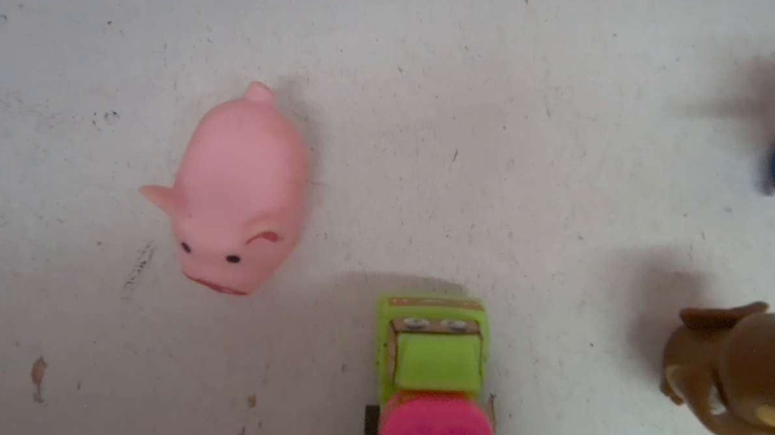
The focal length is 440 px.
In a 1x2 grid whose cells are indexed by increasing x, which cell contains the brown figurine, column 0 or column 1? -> Column 1.
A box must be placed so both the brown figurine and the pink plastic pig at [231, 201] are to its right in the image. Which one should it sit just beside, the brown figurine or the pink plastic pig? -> The pink plastic pig.
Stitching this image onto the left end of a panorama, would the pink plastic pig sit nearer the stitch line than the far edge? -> No.
